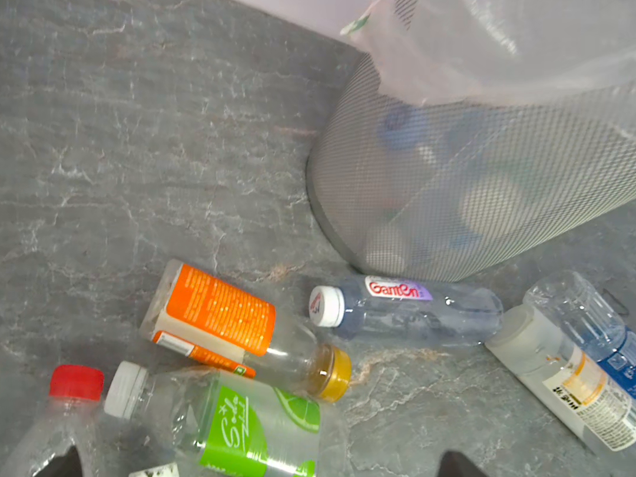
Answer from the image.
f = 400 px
Camera-to-spot at (x=0, y=220) range? Roughly is fine. Tell me briefly. -> 11 in, roughly.
What depth does the camera see the spot at (x=349, y=194) at? Roughly is fine. Tell me briefly. -> 15 in, roughly.
What's the length of the vector from the spot at (x=349, y=194) to the spot at (x=572, y=324)? Roughly is fine. Tell me briefly. -> My estimate is 10 in.
Distance between the spot at (x=235, y=268) and the spot at (x=262, y=403) please
Roughly is fine. Tell me briefly. -> They're about 5 in apart.
Who's farther from the camera here, the spot at (x=235, y=268) or the spot at (x=572, y=324)? Tell me briefly. -> My answer is the spot at (x=572, y=324).
Depth to the spot at (x=262, y=403), please. Roughly is fine. Tell me briefly. -> Its depth is about 10 in.
